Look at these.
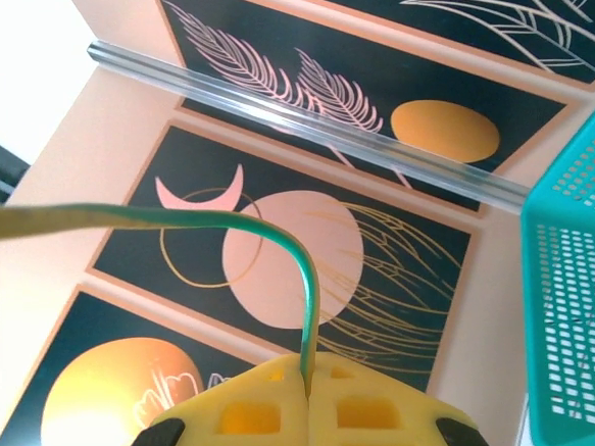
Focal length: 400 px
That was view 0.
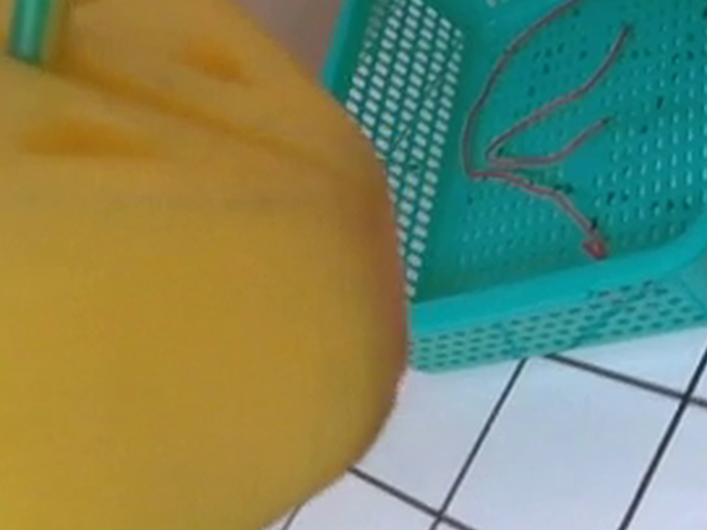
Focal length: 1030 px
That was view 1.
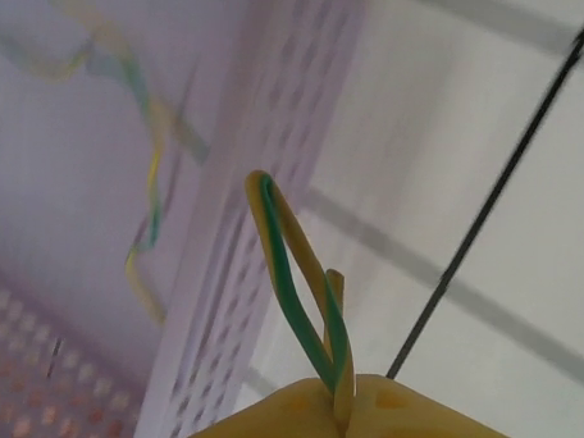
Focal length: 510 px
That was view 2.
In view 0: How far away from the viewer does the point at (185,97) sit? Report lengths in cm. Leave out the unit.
81.1
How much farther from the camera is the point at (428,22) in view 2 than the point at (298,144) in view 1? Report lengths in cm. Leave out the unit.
14.1
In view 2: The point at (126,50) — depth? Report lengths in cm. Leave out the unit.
28.0
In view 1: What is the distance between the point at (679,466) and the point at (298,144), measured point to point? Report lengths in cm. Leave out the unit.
44.5
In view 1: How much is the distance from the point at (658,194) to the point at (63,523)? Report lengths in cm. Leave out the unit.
53.4
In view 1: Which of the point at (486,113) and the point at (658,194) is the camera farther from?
point at (486,113)
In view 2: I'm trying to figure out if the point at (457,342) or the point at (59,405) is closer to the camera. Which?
point at (457,342)
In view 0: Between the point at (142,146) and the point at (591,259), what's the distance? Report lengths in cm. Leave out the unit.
74.6
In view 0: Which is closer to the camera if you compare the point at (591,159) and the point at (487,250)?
point at (591,159)
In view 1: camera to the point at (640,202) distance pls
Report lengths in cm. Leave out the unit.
55.4
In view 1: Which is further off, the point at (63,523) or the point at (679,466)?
point at (679,466)
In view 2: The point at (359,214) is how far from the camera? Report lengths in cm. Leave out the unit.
22.0
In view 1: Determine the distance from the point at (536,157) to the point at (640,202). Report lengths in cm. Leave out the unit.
9.1
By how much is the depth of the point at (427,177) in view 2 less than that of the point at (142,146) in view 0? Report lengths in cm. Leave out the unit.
58.0
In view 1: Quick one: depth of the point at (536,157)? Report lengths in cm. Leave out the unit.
62.6
